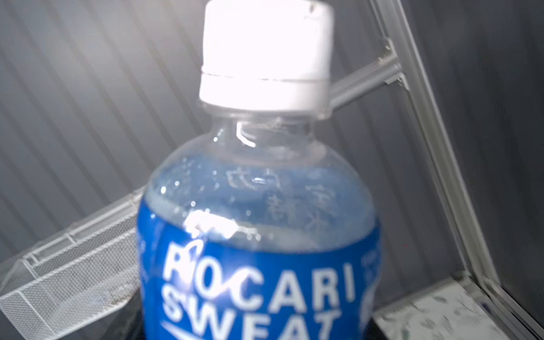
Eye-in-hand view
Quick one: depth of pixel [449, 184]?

Close to 23.9in.

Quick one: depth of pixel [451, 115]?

Close to 19.6in.

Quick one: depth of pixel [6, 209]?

Close to 21.7in.

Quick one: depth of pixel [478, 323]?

Close to 24.0in.

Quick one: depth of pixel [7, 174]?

Close to 20.7in.

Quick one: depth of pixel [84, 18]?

Close to 17.2in.

